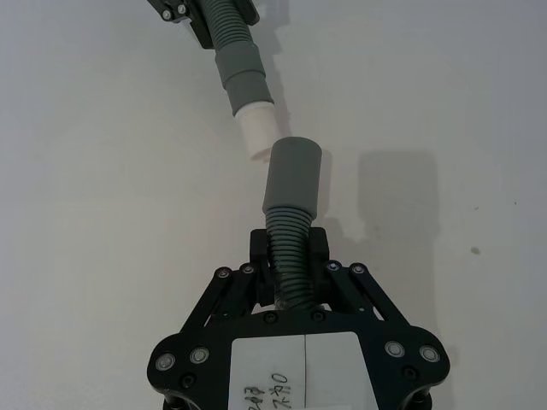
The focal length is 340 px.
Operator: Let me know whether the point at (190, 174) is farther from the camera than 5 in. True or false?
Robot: True
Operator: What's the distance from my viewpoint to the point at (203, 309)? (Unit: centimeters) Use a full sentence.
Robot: Seen from the camera, the point at (203, 309) lies at a depth of 13.2 cm.
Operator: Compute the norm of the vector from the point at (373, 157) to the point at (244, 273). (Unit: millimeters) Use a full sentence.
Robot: The straight-line distance between the point at (373, 157) and the point at (244, 273) is 117 mm.
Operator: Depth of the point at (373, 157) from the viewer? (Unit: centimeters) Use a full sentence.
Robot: The point at (373, 157) sits 21.4 cm from the camera.
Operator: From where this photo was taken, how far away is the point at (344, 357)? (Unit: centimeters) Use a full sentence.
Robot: Seen from the camera, the point at (344, 357) lies at a depth of 10.2 cm.
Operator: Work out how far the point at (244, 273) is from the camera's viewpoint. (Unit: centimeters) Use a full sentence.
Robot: Along the camera's viewing axis, the point at (244, 273) is 14.9 cm out.
